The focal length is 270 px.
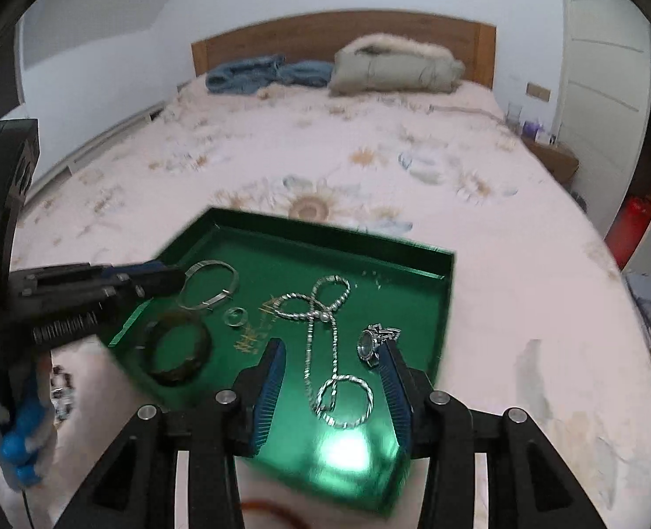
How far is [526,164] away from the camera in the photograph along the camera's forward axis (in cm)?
47.7

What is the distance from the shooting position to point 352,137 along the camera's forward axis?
0.56 metres

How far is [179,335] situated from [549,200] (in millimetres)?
593

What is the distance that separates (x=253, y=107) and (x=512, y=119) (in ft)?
4.28

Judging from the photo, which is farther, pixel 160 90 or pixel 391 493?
pixel 160 90

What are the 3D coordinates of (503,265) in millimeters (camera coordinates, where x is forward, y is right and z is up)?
(252, 195, 1)

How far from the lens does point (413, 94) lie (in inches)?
34.15

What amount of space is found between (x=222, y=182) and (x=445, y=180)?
0.38 m

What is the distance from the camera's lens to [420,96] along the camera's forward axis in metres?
0.85

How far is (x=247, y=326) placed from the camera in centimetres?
22.8

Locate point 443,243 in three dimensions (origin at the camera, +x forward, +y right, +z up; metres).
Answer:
(0.284, 0.131, 0.024)

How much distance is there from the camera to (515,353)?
177mm

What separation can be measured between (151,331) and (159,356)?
0.093 ft

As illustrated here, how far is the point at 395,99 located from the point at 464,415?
1.07 metres

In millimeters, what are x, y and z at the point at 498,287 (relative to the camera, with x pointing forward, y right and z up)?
(231, 173, -22)

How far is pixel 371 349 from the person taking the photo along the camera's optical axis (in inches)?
7.44

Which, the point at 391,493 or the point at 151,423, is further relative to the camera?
the point at 391,493

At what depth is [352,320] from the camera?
0.23 metres

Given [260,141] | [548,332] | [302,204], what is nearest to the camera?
[548,332]

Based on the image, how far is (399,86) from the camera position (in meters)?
0.86

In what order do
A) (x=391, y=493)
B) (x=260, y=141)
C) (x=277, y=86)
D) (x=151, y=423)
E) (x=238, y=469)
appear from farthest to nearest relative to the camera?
(x=277, y=86)
(x=260, y=141)
(x=238, y=469)
(x=391, y=493)
(x=151, y=423)

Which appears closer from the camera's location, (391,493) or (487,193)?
(391,493)

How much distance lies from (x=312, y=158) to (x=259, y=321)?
352mm
